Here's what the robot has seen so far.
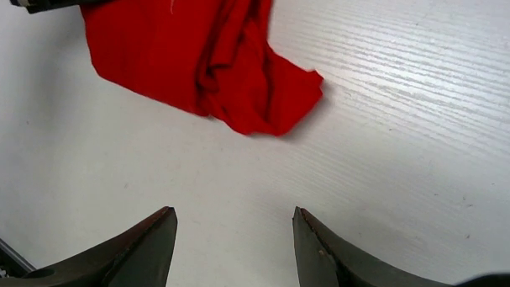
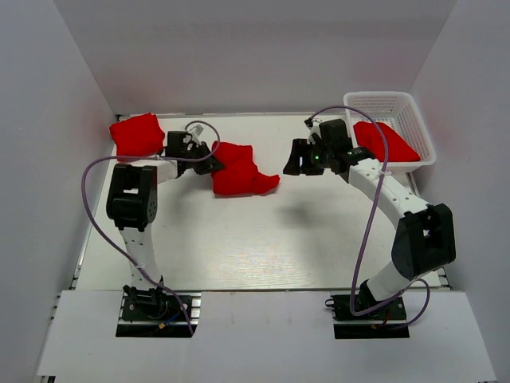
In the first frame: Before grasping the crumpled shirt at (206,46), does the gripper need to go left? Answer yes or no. Yes.
